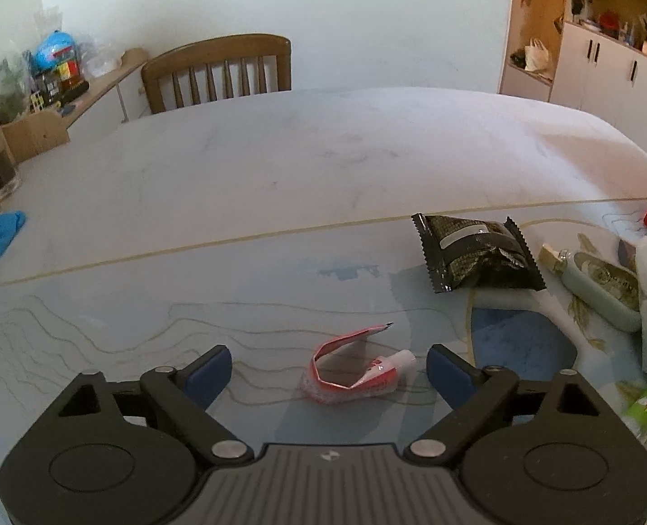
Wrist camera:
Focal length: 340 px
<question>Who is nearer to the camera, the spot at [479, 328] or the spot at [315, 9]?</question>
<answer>the spot at [479, 328]</answer>
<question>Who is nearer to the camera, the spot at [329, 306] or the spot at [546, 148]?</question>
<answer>the spot at [329, 306]</answer>
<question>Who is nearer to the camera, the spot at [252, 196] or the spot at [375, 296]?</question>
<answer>the spot at [375, 296]</answer>
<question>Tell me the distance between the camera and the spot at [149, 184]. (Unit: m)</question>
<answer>about 0.274 m</answer>
